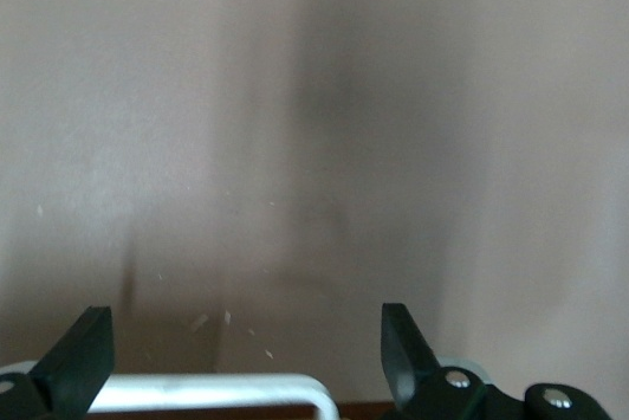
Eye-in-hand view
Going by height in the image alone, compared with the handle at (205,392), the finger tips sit higher.
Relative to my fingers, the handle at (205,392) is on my left.
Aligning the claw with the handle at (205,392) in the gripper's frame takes 26 millimetres left and 62 millimetres down.
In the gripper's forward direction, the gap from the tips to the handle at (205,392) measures 54 millimetres.
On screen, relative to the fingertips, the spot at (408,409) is lower.
